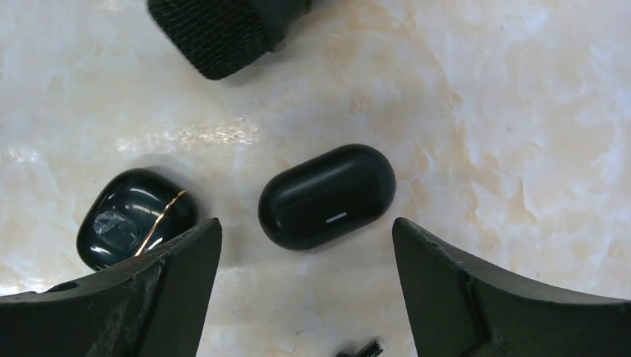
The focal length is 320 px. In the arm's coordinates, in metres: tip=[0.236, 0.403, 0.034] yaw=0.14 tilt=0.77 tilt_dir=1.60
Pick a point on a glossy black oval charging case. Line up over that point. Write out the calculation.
Glossy black oval charging case: at (325, 197)
Going straight down, the gripper lands at: (307, 225)
Gap right in the image ≈ 0.008 m
Gap up in the image ≈ 0.014 m
Image right, in the arm's axes = (cos(yaw), sin(yaw)) = (cos(0.14), sin(0.14)) = (0.990, 0.140)
Image up, in the arm's axes = (-sin(yaw), cos(yaw)) = (-0.140, 0.990)
Move = gap right × image right + gap up × image up = 0.008 × (0.990, 0.140) + 0.014 × (-0.140, 0.990) = (0.006, 0.015) m
New position = tip + move = (0.236, 0.403) + (0.006, 0.015) = (0.242, 0.418) m
Length of the move = √(0.006² + 0.015²) = 0.016 m
Lined up already (within 0.02 m)? 0.016 < 0.02, so yes
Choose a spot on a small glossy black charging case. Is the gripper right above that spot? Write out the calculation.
Small glossy black charging case: at (143, 211)
Going straight down, the gripper lands at: (307, 225)
Gap right in the image ≈ -0.072 m
Gap up in the image ≈ 0.008 m
Image right, in the arm's axes = (cos(yaw), sin(yaw)) = (cos(0.14), sin(0.14)) = (0.990, 0.140)
Image up, in the arm's axes = (-sin(yaw), cos(yaw)) = (-0.140, 0.990)
Move = gap right × image right + gap up × image up = -0.072 × (0.990, 0.140) + 0.008 × (-0.140, 0.990) = (-0.072, -0.002) m
New position = tip + move = (0.236, 0.403) + (-0.072, -0.002) = (0.164, 0.401) m
Length of the move = √((-0.072)² + (-0.002)²) = 0.072 m
Lined up (within 0.02 m)? 0.072 ≥ 0.02, so no
